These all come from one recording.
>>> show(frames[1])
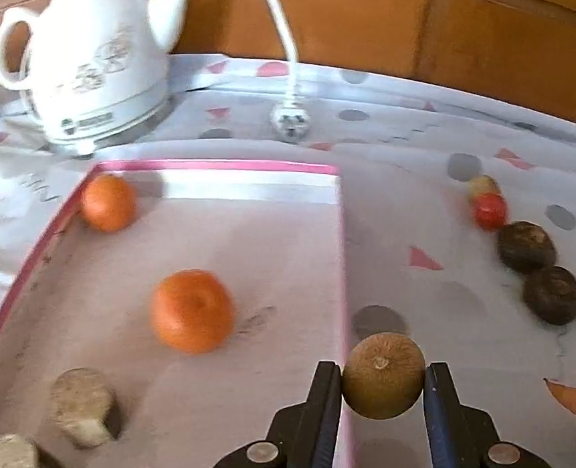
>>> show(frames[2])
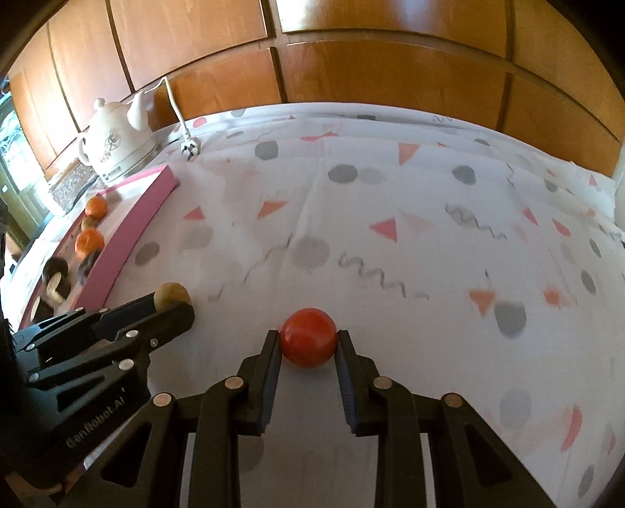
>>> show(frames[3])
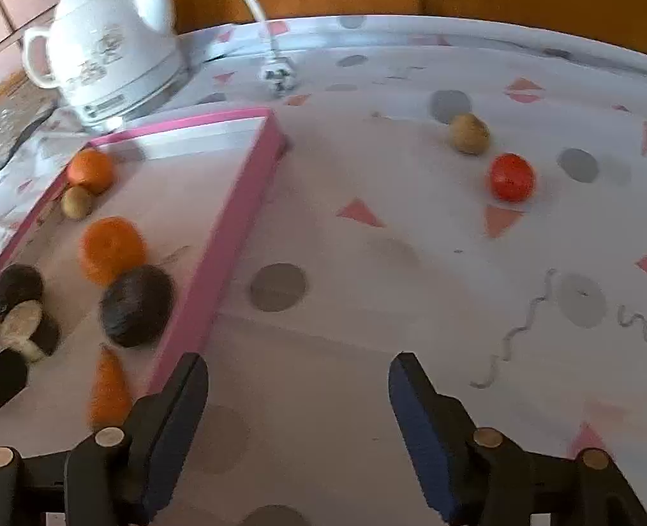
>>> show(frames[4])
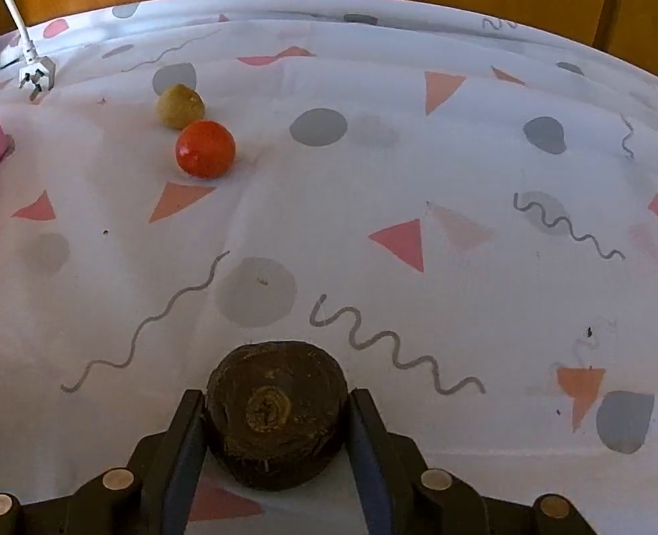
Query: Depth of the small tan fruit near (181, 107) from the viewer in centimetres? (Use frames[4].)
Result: I'd say 20 centimeters.
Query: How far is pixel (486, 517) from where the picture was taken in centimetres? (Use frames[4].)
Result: About 6 centimeters from the camera.
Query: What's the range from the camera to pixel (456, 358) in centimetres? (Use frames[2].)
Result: Roughly 12 centimeters.
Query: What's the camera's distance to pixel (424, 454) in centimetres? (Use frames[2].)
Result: Close to 8 centimeters.
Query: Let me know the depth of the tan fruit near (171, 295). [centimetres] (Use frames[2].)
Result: Around 13 centimeters.
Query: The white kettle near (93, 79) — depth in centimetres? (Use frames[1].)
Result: Approximately 32 centimeters.
